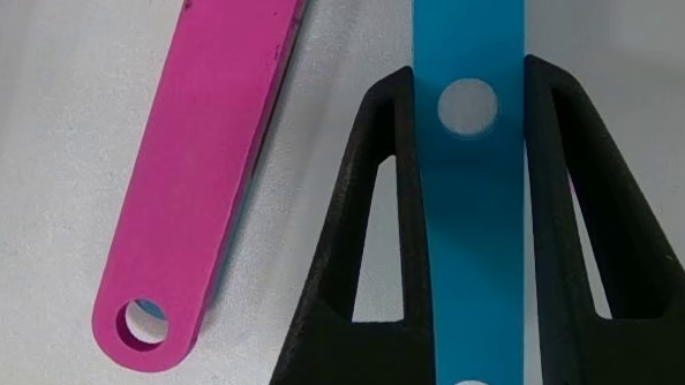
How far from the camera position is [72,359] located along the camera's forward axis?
0.521ft

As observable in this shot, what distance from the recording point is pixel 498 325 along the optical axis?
13.1cm

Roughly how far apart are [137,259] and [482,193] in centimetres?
6.3

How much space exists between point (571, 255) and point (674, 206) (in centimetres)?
5.7

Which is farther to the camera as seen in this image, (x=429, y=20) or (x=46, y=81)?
(x=46, y=81)

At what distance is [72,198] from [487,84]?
0.085 metres

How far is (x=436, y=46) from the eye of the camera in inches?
4.85

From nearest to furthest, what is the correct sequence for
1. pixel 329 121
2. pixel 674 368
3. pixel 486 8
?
pixel 674 368
pixel 486 8
pixel 329 121

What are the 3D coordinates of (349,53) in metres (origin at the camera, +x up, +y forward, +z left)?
(0.026, 0.141, -0.002)

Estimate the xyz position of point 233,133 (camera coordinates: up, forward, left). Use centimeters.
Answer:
(1.1, 13.4, 1.9)

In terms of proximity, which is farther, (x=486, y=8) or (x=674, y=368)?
(x=486, y=8)

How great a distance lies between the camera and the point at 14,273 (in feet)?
0.517

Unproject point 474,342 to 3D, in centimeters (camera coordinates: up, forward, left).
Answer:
(-2.6, 13.3, -2.3)

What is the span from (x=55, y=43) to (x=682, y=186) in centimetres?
12.2

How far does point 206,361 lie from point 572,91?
88 millimetres

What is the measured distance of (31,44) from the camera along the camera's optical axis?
0.490 feet

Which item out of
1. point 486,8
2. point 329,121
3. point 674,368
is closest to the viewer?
point 674,368

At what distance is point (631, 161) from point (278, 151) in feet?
0.218

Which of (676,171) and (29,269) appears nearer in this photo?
(676,171)

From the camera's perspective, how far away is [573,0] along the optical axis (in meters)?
0.133

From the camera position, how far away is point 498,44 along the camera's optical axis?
0.400ft

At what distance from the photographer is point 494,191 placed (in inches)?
5.01

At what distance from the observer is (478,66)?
123 millimetres
